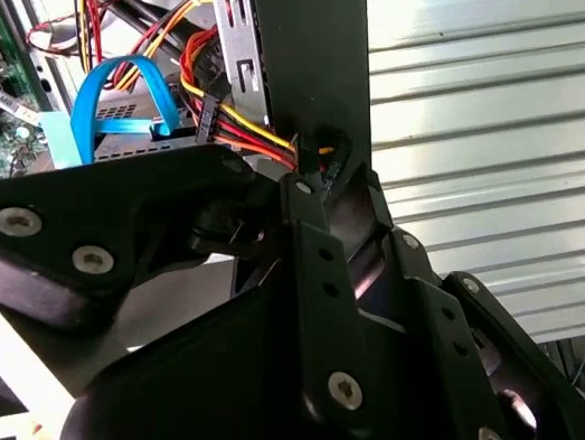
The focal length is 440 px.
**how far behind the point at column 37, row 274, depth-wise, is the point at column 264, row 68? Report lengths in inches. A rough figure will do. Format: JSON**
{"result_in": 3}

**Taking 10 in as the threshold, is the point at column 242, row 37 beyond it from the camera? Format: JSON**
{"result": false}

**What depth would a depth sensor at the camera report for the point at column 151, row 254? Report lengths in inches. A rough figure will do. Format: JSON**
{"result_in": 4}

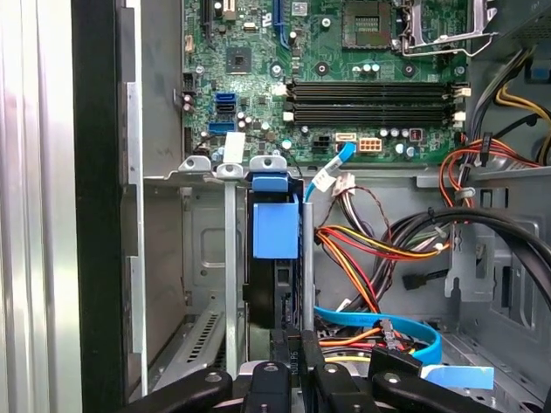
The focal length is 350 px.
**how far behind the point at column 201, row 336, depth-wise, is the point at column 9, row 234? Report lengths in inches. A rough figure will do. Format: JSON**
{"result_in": 3}

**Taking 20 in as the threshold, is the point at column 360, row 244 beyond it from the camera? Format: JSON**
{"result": false}

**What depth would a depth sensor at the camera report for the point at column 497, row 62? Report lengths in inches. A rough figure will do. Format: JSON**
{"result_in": 12}

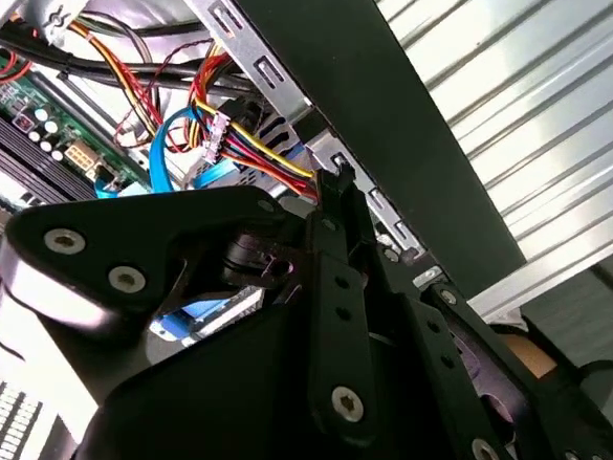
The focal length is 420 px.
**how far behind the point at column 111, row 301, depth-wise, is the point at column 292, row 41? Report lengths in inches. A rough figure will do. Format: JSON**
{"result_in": 3}

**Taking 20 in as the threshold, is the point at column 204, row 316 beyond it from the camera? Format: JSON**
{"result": false}

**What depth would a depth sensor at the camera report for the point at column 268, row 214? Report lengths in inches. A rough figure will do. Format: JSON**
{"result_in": 4}

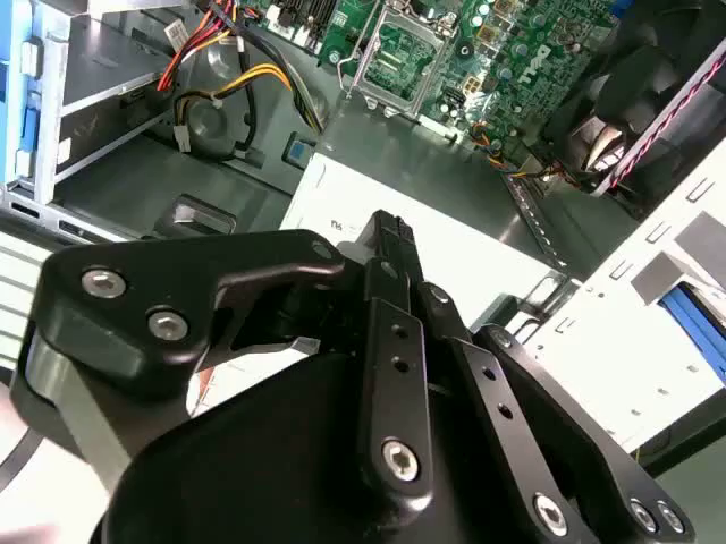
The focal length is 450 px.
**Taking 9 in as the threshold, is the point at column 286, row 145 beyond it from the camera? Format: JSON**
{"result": true}

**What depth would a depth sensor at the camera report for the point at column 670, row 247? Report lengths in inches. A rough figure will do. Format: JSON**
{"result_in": 15}

